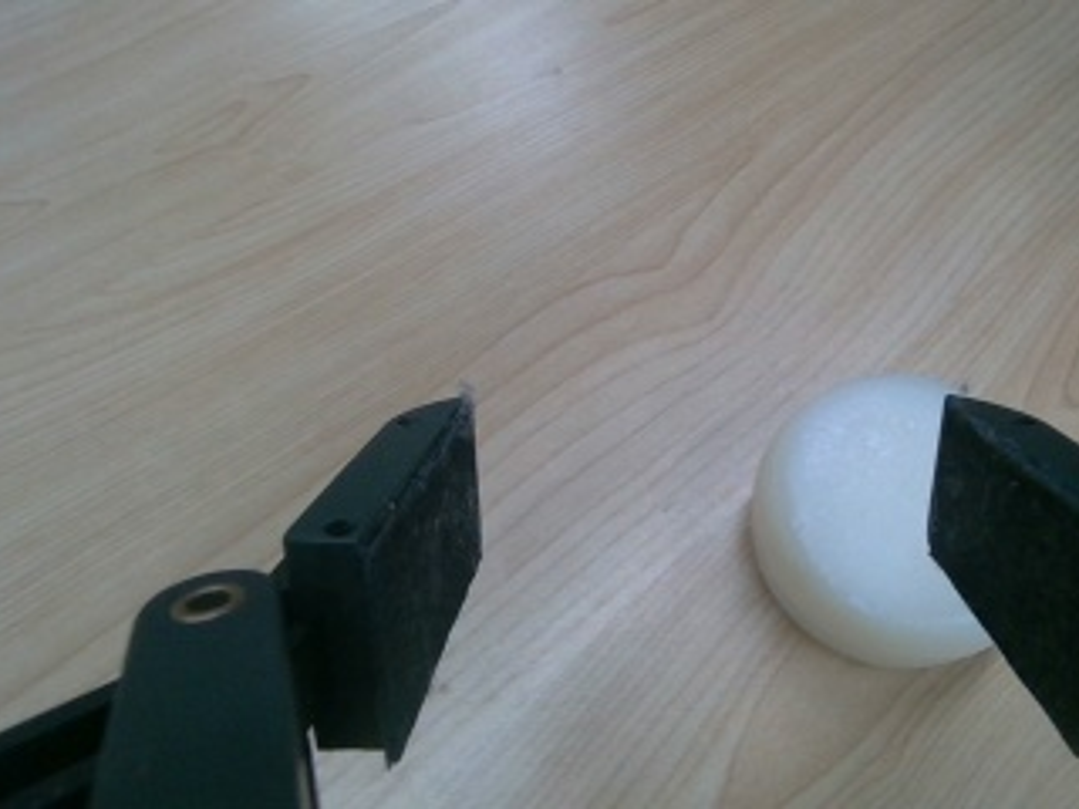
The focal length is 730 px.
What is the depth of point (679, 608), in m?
0.181
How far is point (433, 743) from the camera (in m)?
0.166
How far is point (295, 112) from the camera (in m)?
0.267
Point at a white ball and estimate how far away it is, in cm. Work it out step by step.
Position in the image: (861, 588)
Edge pixels: (842, 389), (882, 666)
Apparent size = √((882 − 842)² + (666 − 389)²) = 280 px
Actual size ≈ 6.1 cm
Depth = focal length × actual size / apparent size = 730 × 6.1 / 280 = 15.9 cm
